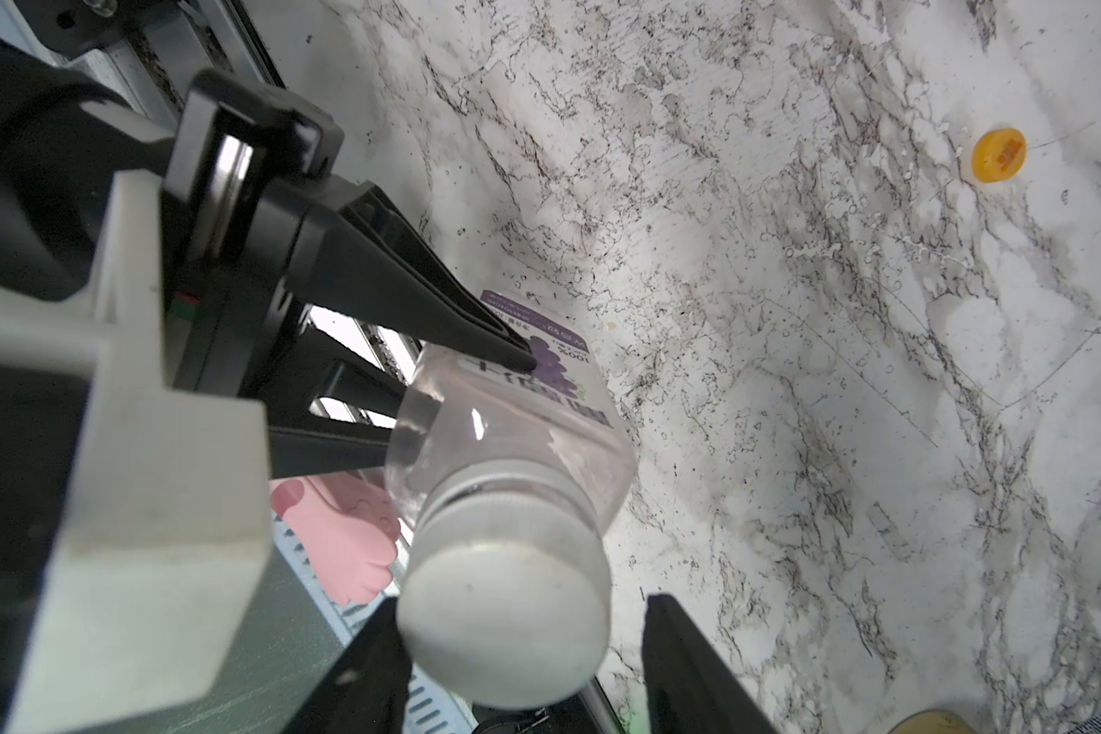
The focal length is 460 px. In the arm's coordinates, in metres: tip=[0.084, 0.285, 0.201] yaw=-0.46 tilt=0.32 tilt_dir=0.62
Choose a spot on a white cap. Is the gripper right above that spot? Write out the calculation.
White cap: pixel (506, 622)
Going straight down, the gripper lands at: (537, 628)
Gap right in the image ≈ -0.007 m
Gap up in the image ≈ 0.009 m
Image right, in the arm's axes = (cos(yaw), sin(yaw)) = (cos(-0.46), sin(-0.46)) = (0.896, -0.444)
Image up, in the arm's axes = (-sin(yaw), cos(yaw)) = (0.444, 0.896)
Move = gap right * image right + gap up * image up = -0.007 * (0.896, -0.444) + 0.009 * (0.444, 0.896) = (-0.002, 0.011) m
New position = tip + move = (0.084, 0.285) + (-0.002, 0.011) = (0.082, 0.296) m
Distance to move = sqrt((-0.002)^2 + 0.011^2) = 0.011 m
Lined up (within 0.02 m)? 0.011 < 0.02, so yes
